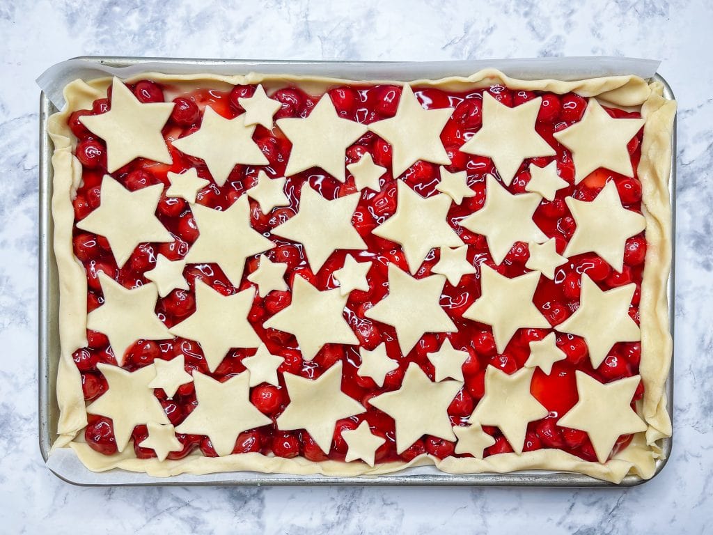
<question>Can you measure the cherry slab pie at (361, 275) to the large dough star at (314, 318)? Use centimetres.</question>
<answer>4.0 cm</answer>
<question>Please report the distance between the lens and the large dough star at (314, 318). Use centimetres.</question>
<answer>54.6 cm</answer>
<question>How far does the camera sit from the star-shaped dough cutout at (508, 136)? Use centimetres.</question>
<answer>54.7 cm</answer>
